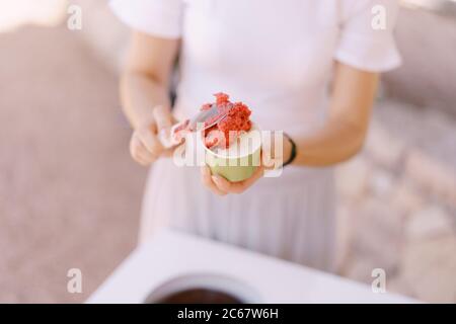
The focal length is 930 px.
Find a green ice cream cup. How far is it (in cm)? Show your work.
Location: (237, 157)
Edges: (212, 173), (260, 142)
Size in the image = sqrt((260 - 212)^2 + (173 - 142)^2) = 57 px
Real size: about 7.9 cm
Distance from the camera = focal length * real size / size in the image = 930 * 7.9 / 57 = 128.9 cm
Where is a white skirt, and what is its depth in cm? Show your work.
Location: (247, 214)
Edges: (144, 197), (334, 224)
Size in the image = sqrt((334 - 144)^2 + (224 - 197)^2) = 192 px
Real size: about 35.6 cm
Distance from the camera = focal length * real size / size in the image = 930 * 35.6 / 192 = 172.4 cm
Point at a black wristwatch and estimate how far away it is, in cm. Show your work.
Location: (292, 152)
Edges: (290, 137), (290, 163)
Size in the image = 163 - 137 = 26 px
Real size: about 4.1 cm
Distance from the camera = focal length * real size / size in the image = 930 * 4.1 / 26 = 146.7 cm
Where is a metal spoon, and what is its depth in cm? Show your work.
Location: (192, 125)
Edges: (160, 141), (230, 107)
Size in the image = sqrt((230 - 160)^2 + (141 - 107)^2) = 78 px
Real size: about 10.6 cm
Distance from the camera = focal length * real size / size in the image = 930 * 10.6 / 78 = 126.4 cm
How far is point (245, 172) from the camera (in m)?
1.28
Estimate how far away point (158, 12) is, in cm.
156.8
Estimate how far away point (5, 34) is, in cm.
210.3
